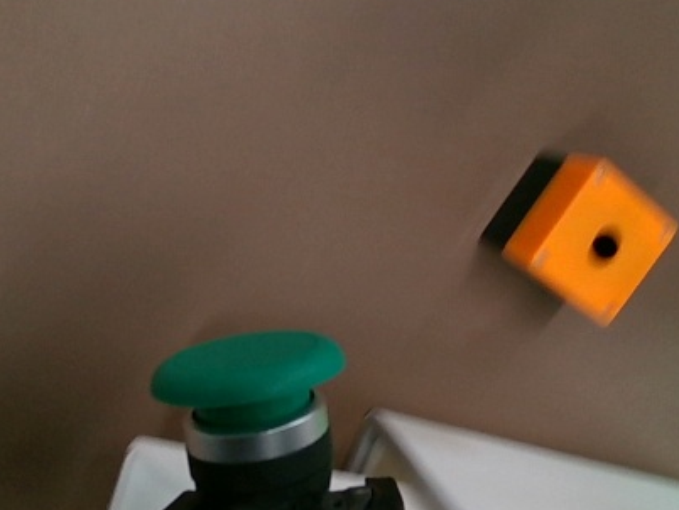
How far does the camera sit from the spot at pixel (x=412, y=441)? The picture puts the spot at pixel (x=412, y=441) at a depth of 16.1 inches.
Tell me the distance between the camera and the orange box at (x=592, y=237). The orange box at (x=592, y=237) has a depth from the camera of 15.5 inches.
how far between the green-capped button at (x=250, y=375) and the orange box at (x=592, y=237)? The segment joining the green-capped button at (x=250, y=375) and the orange box at (x=592, y=237) has a length of 12.6 inches.
